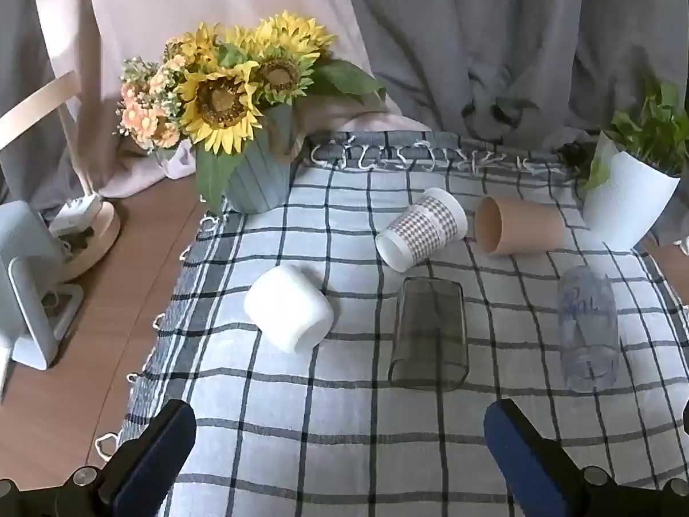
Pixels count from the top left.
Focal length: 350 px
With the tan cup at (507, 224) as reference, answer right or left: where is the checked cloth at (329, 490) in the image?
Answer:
left
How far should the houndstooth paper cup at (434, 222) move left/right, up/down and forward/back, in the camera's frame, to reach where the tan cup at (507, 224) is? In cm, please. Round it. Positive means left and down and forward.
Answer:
-9, 0, -1
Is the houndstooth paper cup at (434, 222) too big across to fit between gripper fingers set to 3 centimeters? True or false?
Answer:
true
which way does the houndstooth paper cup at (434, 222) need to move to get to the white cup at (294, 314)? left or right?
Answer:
left
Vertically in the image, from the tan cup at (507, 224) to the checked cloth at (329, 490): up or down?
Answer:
down
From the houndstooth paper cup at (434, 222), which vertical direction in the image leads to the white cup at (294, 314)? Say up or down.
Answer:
down
